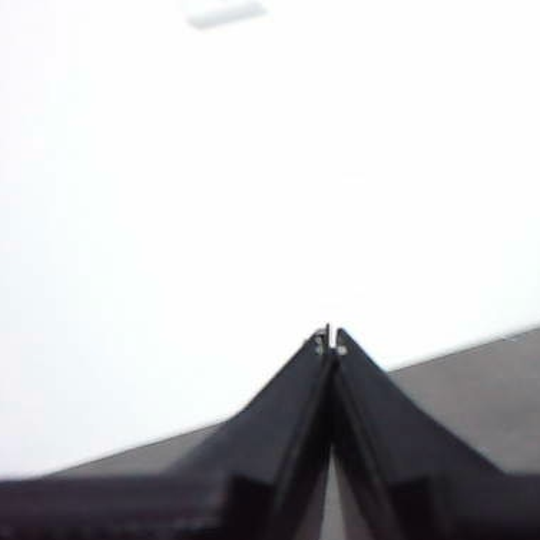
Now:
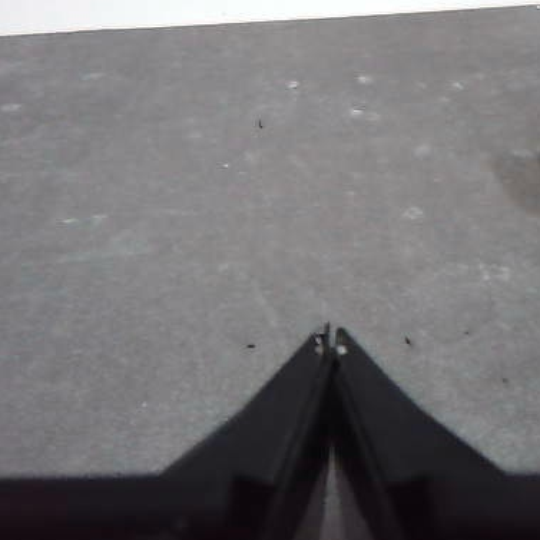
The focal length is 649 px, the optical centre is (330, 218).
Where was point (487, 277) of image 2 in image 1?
out of view
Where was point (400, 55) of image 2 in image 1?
hidden
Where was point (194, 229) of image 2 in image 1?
out of view
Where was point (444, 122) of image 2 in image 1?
hidden
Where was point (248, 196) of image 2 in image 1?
out of view
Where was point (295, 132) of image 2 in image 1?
out of view
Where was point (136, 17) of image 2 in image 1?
[154, 432]
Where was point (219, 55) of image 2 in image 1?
hidden
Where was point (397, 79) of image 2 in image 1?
hidden
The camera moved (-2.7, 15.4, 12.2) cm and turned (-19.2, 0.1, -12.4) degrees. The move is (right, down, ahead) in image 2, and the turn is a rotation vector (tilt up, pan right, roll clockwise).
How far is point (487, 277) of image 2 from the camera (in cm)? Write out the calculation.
Match in image 1: out of view, so can't triangulate
Estimated depth ≈ 33.4 cm
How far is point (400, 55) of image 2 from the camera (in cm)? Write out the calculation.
Match in image 1: hidden, so can't triangulate
Estimated depth ≈ 62.0 cm
